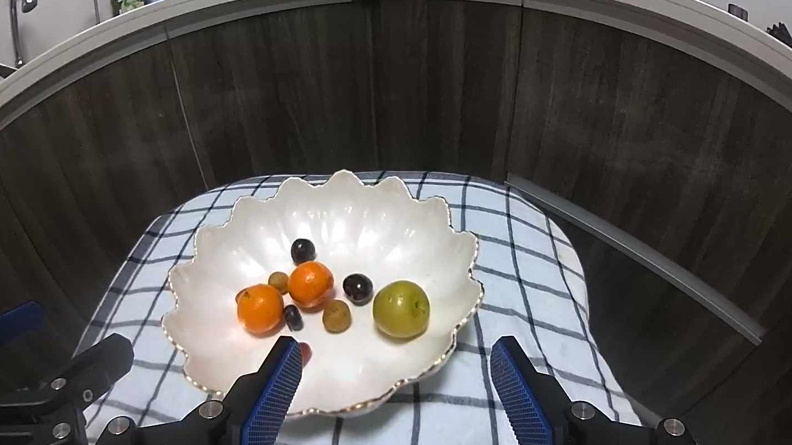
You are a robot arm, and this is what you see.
Is the green fruit @ (x=402, y=305) narrower than 3 centimetres or not? -> no
what's the camera-frame offset from the green fruit @ (x=402, y=305) to the small dark round fruit @ (x=358, y=287) (left/right, up/down, forward/back)? -> left by 3.9 centimetres, up by 0.9 centimetres, forward by 4.5 centimetres
How must the small dark grape @ (x=293, y=317) translate in the camera frame (left/right, up/down, forward/back) to arrive where the green fruit @ (x=402, y=305) is? -> right by 9.7 centimetres, up by 1.7 centimetres, back by 2.4 centimetres
